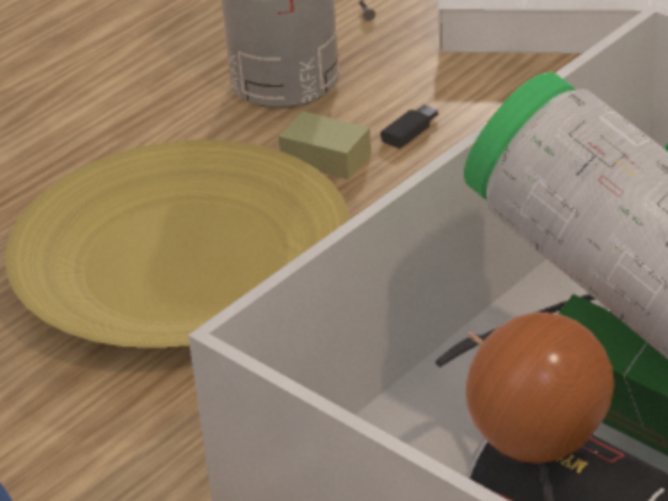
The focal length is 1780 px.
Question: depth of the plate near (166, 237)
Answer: 1077 millimetres.

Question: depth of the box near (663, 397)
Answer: 841 millimetres.

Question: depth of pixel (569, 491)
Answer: 803 millimetres.

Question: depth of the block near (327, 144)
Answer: 1117 millimetres.

